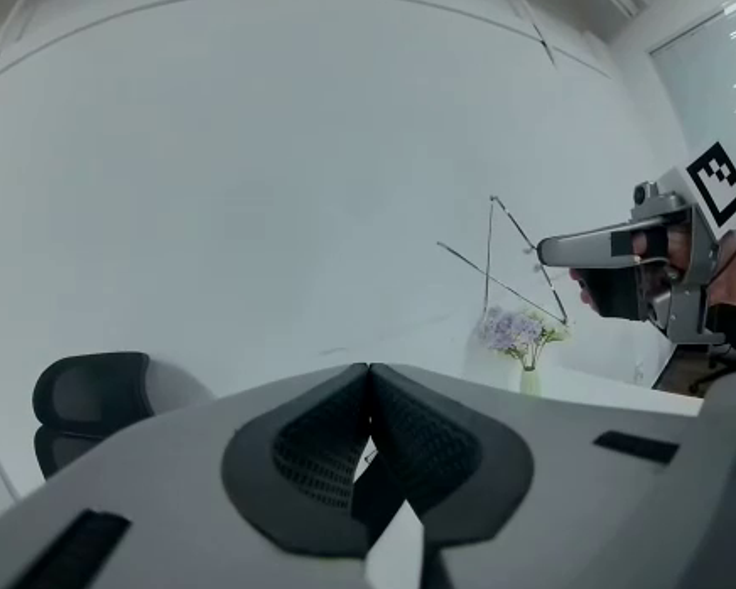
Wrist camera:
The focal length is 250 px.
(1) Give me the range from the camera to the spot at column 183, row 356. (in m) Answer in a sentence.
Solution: The camera is separated from the spot at column 183, row 356 by 0.470 m.
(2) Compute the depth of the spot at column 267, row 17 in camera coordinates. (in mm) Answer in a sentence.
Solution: The spot at column 267, row 17 appears at a camera distance of 404 mm.
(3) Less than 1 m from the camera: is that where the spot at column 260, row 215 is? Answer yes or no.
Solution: yes
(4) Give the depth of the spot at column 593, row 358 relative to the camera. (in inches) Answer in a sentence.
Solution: From the lens, the spot at column 593, row 358 is about 31.7 in away.
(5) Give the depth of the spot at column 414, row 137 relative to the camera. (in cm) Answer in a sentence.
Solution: In camera coordinates, the spot at column 414, row 137 has a depth of 54.8 cm.
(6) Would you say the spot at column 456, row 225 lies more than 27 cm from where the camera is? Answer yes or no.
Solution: yes
